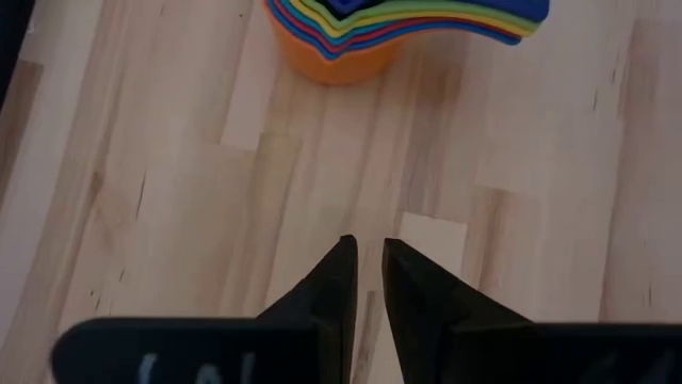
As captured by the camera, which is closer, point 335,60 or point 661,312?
point 335,60

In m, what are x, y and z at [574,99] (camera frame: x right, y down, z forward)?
(0.154, -0.064, 0.227)

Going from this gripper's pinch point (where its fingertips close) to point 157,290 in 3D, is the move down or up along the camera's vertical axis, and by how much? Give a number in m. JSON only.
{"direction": "down", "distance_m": 0.037}

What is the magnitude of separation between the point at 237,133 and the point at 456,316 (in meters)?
0.184

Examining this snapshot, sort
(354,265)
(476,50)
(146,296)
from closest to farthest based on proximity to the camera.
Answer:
1. (354,265)
2. (146,296)
3. (476,50)

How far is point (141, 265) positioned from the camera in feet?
0.661

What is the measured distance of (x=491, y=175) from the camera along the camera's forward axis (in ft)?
0.720

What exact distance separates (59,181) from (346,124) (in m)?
0.175

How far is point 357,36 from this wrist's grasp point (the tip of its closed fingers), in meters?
0.104

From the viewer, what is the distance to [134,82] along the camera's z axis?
21.0cm

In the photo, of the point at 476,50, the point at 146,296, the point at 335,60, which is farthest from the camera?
the point at 476,50

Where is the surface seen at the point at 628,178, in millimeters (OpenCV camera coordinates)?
(187, -11, 225)

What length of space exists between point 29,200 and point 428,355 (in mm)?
243

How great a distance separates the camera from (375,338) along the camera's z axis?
0.676ft

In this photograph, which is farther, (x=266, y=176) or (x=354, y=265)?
(x=266, y=176)

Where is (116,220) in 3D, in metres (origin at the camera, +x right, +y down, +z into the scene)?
(-0.134, 0.015, 0.203)

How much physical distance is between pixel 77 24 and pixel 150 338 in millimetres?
259

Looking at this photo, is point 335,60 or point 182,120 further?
point 182,120

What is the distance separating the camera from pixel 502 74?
0.226 metres

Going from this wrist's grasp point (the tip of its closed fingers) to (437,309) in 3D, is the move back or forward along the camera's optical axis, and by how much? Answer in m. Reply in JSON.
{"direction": "back", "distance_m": 0.047}

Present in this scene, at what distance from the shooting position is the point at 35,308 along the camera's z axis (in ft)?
0.641

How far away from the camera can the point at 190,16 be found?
0.216 meters

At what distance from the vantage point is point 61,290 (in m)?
0.197

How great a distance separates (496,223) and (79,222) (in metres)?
0.252

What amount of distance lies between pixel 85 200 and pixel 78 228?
0.057ft

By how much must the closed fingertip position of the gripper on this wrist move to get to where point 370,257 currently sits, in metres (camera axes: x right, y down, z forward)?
(0.006, 0.019, 0.101)

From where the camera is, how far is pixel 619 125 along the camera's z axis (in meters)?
0.228
